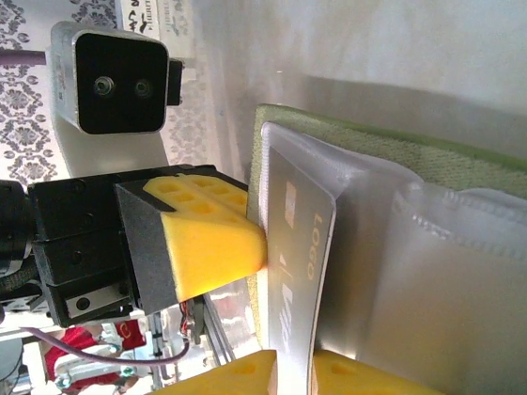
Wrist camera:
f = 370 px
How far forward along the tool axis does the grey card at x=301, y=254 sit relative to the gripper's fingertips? 0.024 metres
